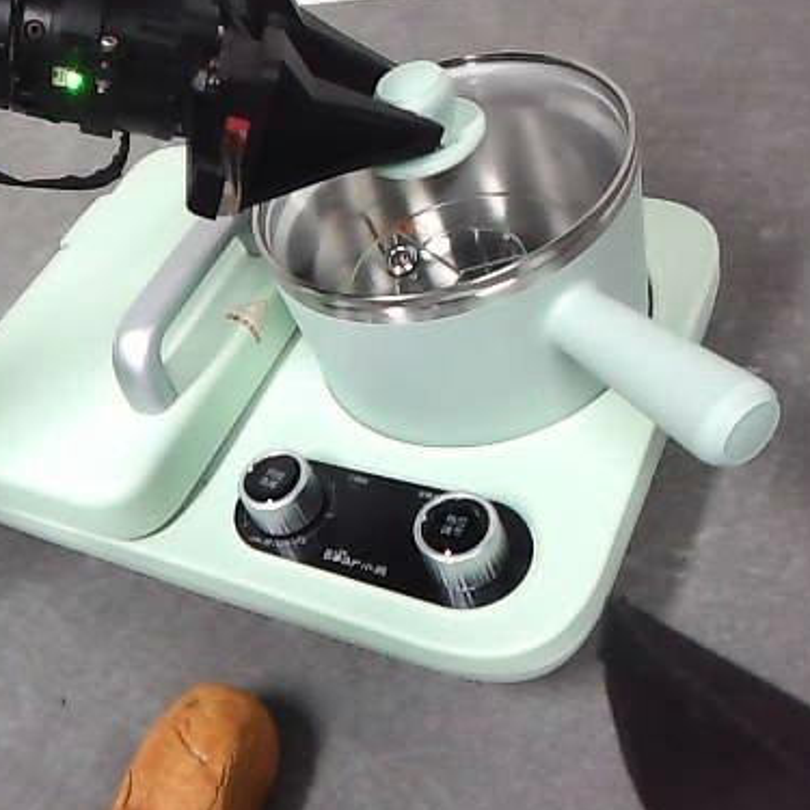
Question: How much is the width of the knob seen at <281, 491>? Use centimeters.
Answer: approx. 3.1 cm

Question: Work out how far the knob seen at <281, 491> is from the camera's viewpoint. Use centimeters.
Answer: approx. 41.2 cm

